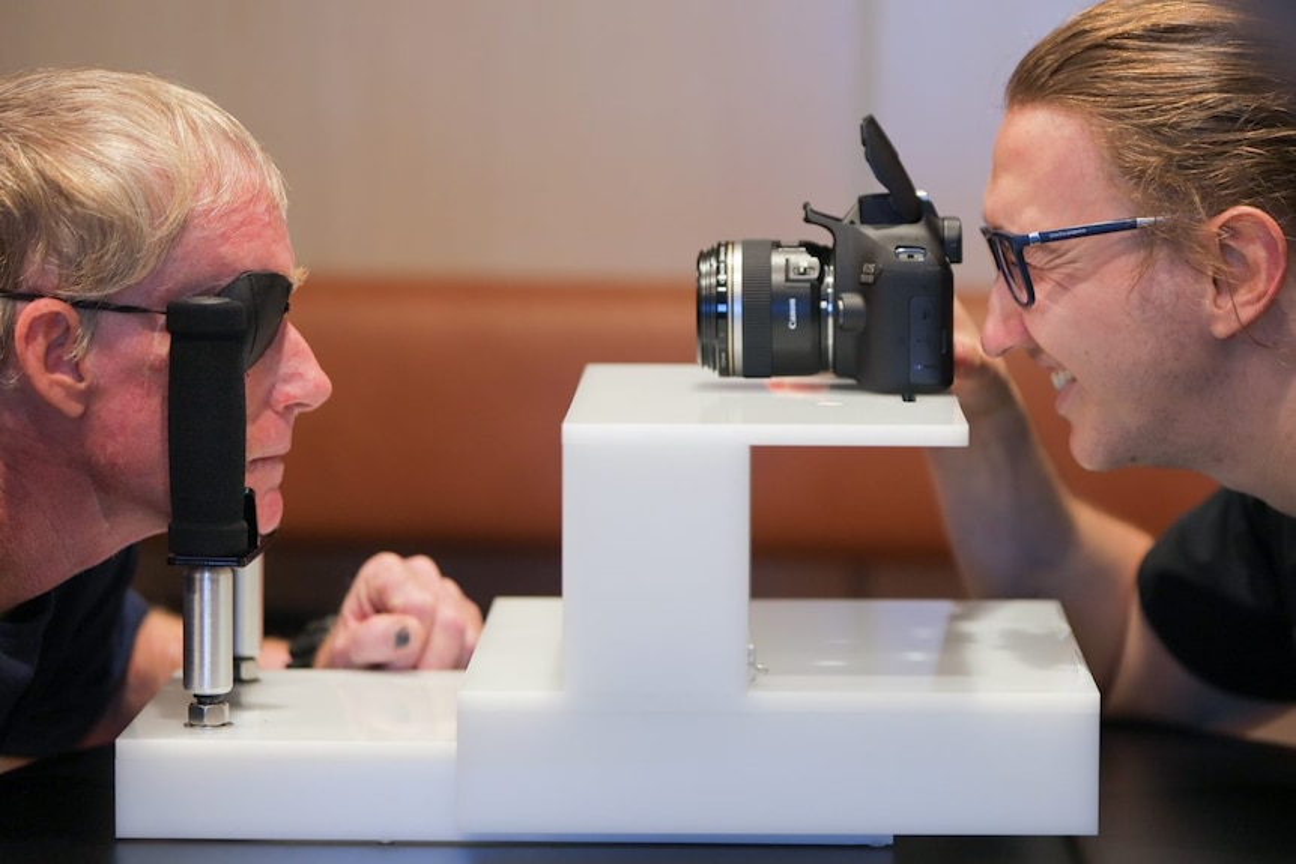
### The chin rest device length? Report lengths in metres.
0.21m

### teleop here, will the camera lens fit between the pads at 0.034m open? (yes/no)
No

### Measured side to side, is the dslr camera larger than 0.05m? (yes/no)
Yes

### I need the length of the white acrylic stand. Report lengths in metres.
0.47m

